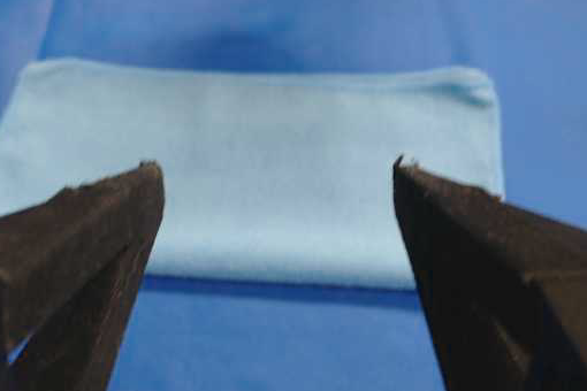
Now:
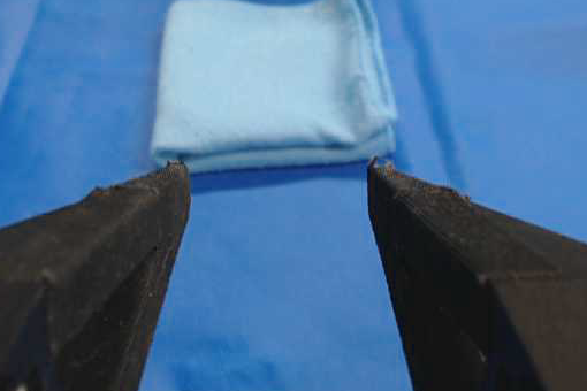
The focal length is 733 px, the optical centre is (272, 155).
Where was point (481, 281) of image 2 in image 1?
on the gripper
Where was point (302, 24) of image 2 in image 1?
[341, 88]
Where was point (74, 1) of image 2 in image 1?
[82, 41]
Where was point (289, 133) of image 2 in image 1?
[324, 247]
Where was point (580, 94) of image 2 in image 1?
out of view
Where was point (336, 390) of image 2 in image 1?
out of view
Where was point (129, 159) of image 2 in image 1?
hidden
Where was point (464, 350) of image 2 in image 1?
on the gripper
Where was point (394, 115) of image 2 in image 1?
hidden
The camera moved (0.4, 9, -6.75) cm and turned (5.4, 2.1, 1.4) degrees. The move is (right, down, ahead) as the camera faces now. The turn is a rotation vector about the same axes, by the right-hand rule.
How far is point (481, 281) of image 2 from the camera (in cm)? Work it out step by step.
In image 1: it moves with the camera, so can't triangulate
Depth by eye ≈ 9.3 cm
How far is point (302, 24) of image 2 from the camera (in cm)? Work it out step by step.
In image 1: (341, 88)
Lens distortion: small
Corrected for the turn = (341, 88) rotated by (-5.4, -2.1, -1.4) degrees = (313, 156)
Shift in y = 156 − 24 = 132 px
Pixels from centre = 156 − 155 = 1 px
Depth = (focal length × move down − pixels from centre × move ahead) / shift = (733 × 9 − 1 × (-6.75)) / 132 = (6597 − (-6.75)) / 132 = 6603.75 / 132 = 50.0 cm
